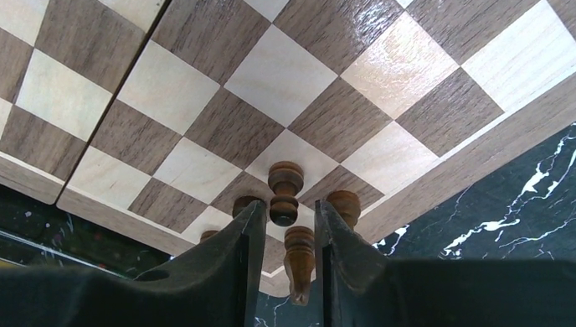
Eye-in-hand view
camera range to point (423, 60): 0.124 m
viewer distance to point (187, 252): 0.094 m
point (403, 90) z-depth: 0.132 m
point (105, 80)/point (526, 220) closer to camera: point (105, 80)
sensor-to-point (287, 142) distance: 0.151 m
